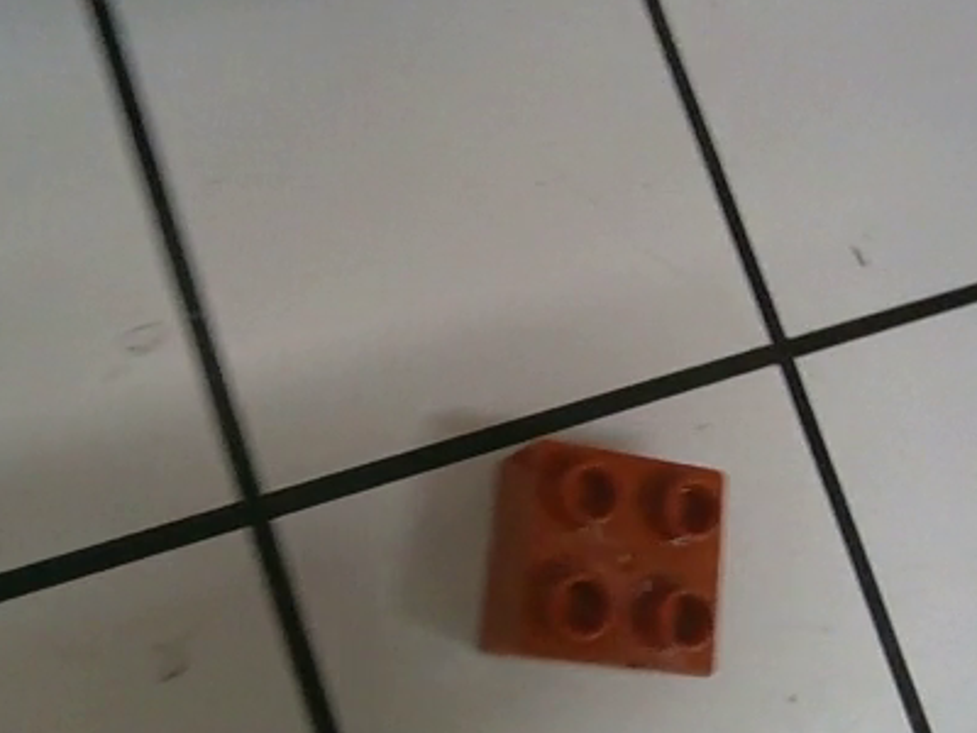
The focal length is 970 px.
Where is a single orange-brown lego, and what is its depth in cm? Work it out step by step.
Pixel: (602, 558)
Endpoints: (488, 542), (719, 569)
Apparent size = sqrt((719 - 488)**2 + (569 - 542)**2) = 233 px
Real size ~ 3.5 cm
Distance from the camera = focal length * real size / apparent size = 970 * 3.5 / 233 = 14.6 cm
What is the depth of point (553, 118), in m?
0.175
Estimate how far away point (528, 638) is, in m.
0.136
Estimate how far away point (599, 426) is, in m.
0.166
